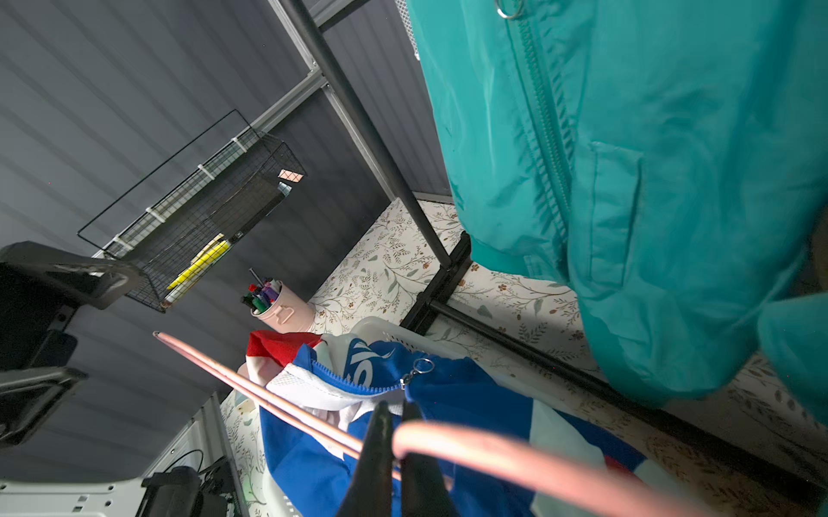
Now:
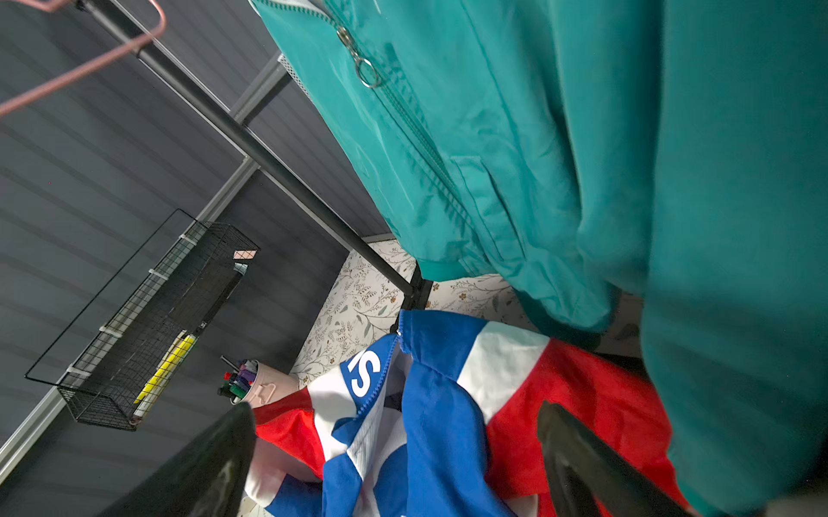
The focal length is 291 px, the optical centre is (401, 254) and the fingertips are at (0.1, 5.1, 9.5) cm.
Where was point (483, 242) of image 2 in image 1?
[573, 252]
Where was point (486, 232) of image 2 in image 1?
[587, 245]
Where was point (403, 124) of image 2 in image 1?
[528, 79]
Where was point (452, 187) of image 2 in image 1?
[556, 176]
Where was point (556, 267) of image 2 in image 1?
[667, 315]
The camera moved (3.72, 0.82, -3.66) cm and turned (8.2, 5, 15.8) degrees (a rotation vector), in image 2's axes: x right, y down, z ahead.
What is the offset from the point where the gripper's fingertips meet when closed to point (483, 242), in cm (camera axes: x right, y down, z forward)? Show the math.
Match in image 1: (573, 252)
Lens distortion: small
Without the rotation = (573, 252) rotated by (-8.2, -5, -15.8) degrees = (539, 251)
Shift in x = 539 - 483 = 56 px
Pixels from centre = 539 - 401 = 138 px
Depth = (focal length * move right - pixels from centre * move ahead) / shift = (291 * 3.72 - 138 * (-3.66)) / 56 = (1082.52 - (-505.08)) / 56 = 1587.6 / 56 = 28.3 cm
Right of the camera ≈ 8.0 cm
Down from the camera ≈ -1.0 cm
Offset = (right, down, depth) - fingertips = (8.0, -1.0, 28.3) - (0.1, 5.1, 9.5) = (7.9, -6.1, 18.8) cm
Between the fingers? no
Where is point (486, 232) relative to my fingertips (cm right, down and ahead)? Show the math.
Match in image 1: (587, 245)
Lens distortion: small
Without the rotation = (587, 245) rotated by (-8.2, -5, -15.8) degrees = (549, 241)
Shift in x = 549 - 486 = 63 px
Pixels from centre = 549 - 401 = 148 px
Depth = (focal length * move right - pixels from centre * move ahead) / shift = (291 * 3.72 - 148 * (-3.66)) / 63 = (1082.52 - (-541.68)) / 63 = 1624.2 / 63 = 25.8 cm
Right of the camera ≈ 7.5 cm
Down from the camera ≈ -1.7 cm
Offset = (right, down, depth) - fingertips = (7.5, -1.7, 25.8) - (0.1, 5.1, 9.5) = (7.4, -6.8, 16.3) cm
Between the fingers? no
